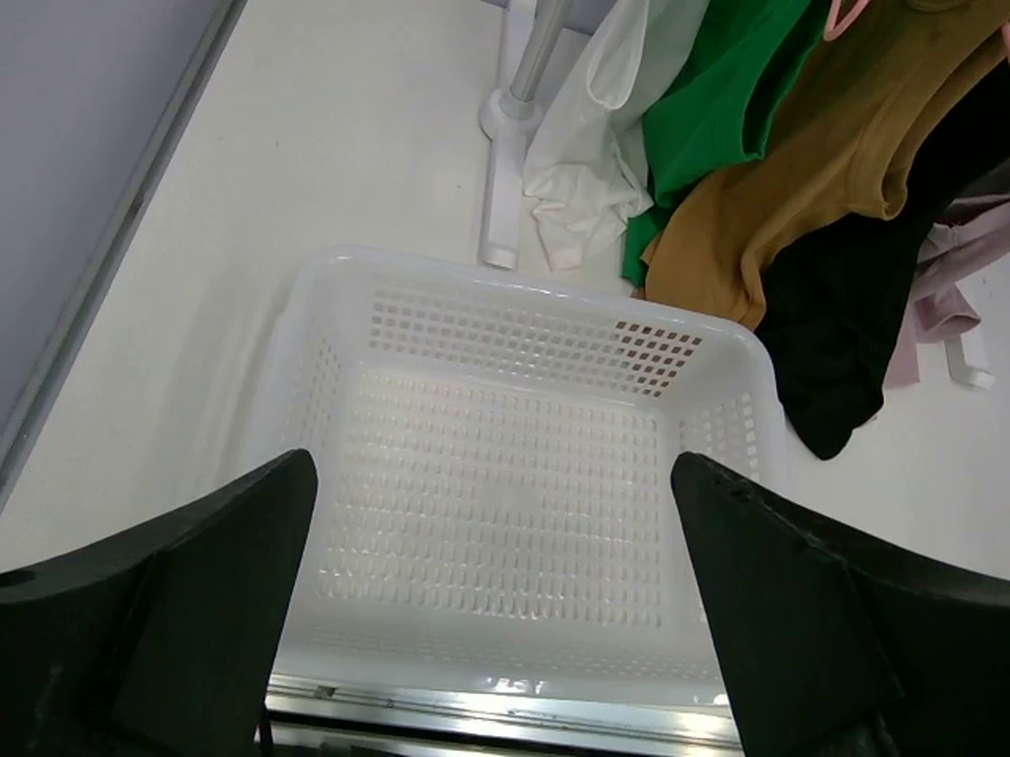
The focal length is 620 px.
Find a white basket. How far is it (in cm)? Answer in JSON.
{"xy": [493, 421], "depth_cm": 49.9}
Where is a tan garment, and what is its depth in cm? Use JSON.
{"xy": [871, 93], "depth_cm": 41.8}
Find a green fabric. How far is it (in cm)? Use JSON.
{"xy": [710, 122], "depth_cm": 46.4}
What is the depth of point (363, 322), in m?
0.454
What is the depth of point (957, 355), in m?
0.647
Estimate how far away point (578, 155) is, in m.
0.579
